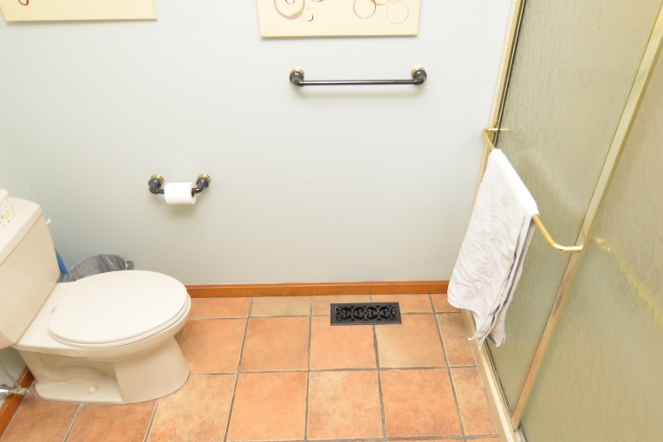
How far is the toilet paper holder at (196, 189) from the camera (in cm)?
187.7
